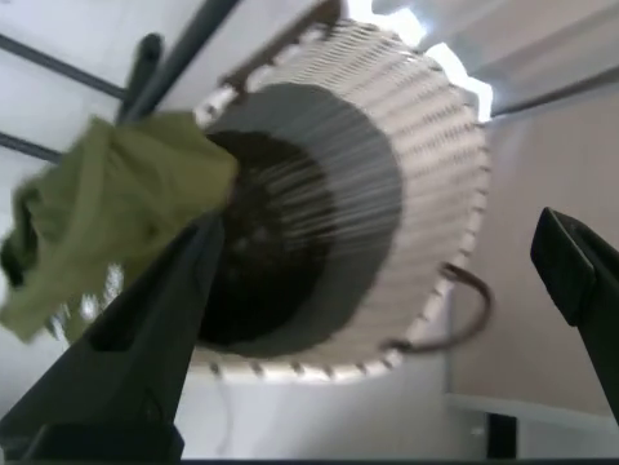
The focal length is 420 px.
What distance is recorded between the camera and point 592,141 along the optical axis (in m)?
0.972

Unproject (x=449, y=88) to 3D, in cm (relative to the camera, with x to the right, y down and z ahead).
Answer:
(18.7, -19.3, 54.2)

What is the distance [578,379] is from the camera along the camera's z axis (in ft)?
2.789

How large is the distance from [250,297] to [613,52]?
45.35 inches

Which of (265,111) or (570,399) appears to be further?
(570,399)

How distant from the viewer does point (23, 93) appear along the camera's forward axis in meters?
0.658

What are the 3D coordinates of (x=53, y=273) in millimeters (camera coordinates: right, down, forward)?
(-157, 25, 270)

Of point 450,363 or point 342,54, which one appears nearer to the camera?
point 342,54

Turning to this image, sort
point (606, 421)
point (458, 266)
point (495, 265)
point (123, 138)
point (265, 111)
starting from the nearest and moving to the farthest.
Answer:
point (123, 138), point (458, 266), point (265, 111), point (606, 421), point (495, 265)

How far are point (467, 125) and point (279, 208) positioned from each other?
399mm

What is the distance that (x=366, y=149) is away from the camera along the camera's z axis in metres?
0.681

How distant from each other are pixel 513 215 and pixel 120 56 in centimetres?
96.2

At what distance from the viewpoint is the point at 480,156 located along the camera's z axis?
57.2 centimetres

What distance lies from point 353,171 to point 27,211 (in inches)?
19.88

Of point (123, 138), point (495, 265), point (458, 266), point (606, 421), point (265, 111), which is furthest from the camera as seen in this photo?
point (495, 265)

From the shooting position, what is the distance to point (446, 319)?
3.661 feet

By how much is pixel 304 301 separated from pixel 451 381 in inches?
23.82

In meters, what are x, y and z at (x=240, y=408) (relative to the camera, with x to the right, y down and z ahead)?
(-0.124, 0.319, 0.767)

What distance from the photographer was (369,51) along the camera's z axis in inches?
19.11

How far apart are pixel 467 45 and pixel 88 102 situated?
104.7cm

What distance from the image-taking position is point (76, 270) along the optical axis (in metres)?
0.268

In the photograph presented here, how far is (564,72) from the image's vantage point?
1.166 meters
